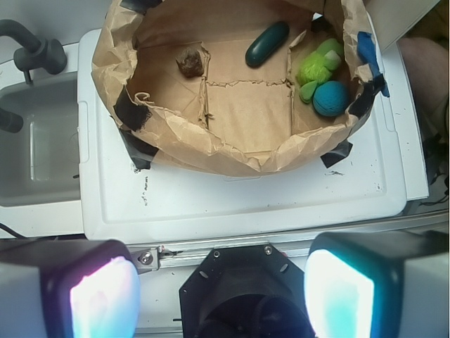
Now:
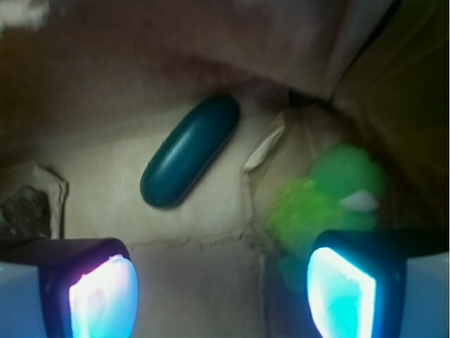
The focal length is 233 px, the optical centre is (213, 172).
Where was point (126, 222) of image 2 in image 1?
[235, 72]
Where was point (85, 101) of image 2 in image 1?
[224, 19]
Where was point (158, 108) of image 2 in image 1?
[252, 27]
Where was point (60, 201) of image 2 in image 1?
[207, 61]
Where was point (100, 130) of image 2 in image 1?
[225, 34]
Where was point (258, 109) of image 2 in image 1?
[296, 32]
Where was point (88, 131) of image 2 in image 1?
[220, 34]
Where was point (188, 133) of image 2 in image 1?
[268, 33]
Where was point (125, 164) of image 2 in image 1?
[236, 49]
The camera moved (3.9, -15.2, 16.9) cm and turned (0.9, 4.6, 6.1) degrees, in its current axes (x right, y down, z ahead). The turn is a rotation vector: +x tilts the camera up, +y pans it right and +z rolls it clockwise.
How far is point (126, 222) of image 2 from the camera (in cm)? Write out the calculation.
Same point in image 1: (235, 72)
Lens distortion: small
Corrected for the turn = (235, 72) rotated by (-0.9, -4.6, -6.1) degrees = (206, 76)
Disparity in y = 76 - 222 = -146 px
Pixels from centre = 76 - 172 = -96 px
Depth = (focal length · move down - pixels from centre · move ahead) / disparity = (233 · (-15.2) - (-96) · 16.9) / (-146) = (-3541.6 - (-1622.4)) / (-146) = -1919.2 / (-146) = 13.1 cm
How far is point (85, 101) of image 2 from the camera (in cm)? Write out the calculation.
Same point in image 1: (224, 19)
Lens distortion: too large to triangulate
Depth ≈ 12.3 cm
